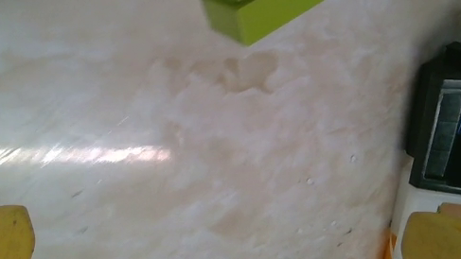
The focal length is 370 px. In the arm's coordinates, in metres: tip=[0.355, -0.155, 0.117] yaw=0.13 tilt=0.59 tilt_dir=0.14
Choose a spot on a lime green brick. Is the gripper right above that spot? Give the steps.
Lime green brick: pixel (247, 8)
Spot straight below the gripper: (93, 86)
Gap right in the picture ≈ 0.060 m
Gap up in the picture ≈ 0.035 m
Picture right, in the arm's axes = (cos(yaw), sin(yaw)) = (cos(0.13), sin(0.13)) = (0.992, 0.130)
Picture up, in the arm's axes = (-sin(yaw), cos(yaw)) = (-0.130, 0.992)
Move = gap right · picture right + gap up · picture up = 0.060 · (0.992, 0.130) + 0.035 · (-0.130, 0.992) = (0.055, 0.043) m
Goal = tip + move = (0.355, -0.155) + (0.055, 0.043) = (0.410, -0.112) m
Length of the move = √(0.055² + 0.043²) = 0.070 m
Lined up (within 0.02 m)? 0.070 ≥ 0.02, so no
